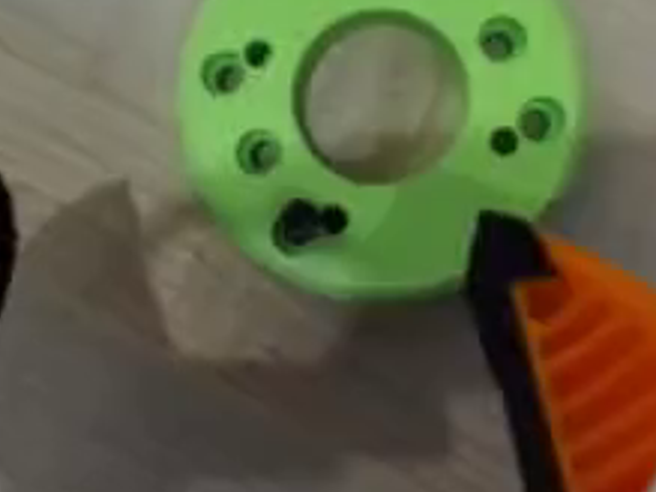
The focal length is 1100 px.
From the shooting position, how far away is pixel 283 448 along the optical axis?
256mm

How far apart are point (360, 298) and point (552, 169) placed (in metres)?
0.05

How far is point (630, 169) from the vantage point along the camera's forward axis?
0.25 meters

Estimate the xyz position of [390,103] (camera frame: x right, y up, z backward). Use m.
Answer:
(0.014, 0.033, -0.252)

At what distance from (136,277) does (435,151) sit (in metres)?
0.08

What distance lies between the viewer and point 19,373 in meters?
0.26

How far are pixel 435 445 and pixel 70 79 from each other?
12.1 cm

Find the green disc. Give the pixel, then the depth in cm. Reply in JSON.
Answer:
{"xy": [387, 97], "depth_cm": 25.2}

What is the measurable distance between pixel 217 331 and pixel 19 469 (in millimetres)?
57

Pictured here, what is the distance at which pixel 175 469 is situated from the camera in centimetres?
25.7

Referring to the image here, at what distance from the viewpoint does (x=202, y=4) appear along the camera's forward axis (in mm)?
239

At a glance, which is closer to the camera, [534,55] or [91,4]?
[534,55]

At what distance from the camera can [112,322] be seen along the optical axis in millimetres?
257

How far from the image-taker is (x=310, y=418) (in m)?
0.26

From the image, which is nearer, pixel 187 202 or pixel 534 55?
pixel 534 55

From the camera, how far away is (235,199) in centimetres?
23.7

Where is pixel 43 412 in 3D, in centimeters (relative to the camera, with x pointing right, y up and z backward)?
(-6.8, -3.9, -25.8)
